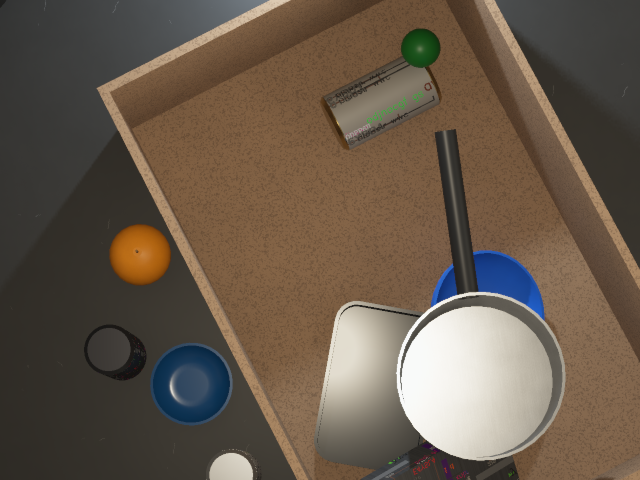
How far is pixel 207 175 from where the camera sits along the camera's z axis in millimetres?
2210

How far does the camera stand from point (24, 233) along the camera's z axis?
220.8 cm

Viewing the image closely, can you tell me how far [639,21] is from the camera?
222.9cm

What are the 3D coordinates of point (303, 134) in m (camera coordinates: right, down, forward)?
(-0.019, -0.118, 2.215)

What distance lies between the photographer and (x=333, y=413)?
7.138ft

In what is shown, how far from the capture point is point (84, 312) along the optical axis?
86.50 inches

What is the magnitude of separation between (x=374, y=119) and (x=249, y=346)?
0.287 metres

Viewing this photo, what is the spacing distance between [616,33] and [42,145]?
0.658m

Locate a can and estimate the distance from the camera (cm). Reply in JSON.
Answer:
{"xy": [115, 352], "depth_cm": 205.8}

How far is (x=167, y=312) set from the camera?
2.196m

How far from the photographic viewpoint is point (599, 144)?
2.213 meters

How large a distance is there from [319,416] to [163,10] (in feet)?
1.616

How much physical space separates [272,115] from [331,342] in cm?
26.7

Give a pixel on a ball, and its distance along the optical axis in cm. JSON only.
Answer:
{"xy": [420, 48], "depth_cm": 212.1}

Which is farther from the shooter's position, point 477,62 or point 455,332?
point 477,62

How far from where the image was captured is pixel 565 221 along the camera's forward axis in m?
2.192

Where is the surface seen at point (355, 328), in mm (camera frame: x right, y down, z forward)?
(39, 98, 2186)
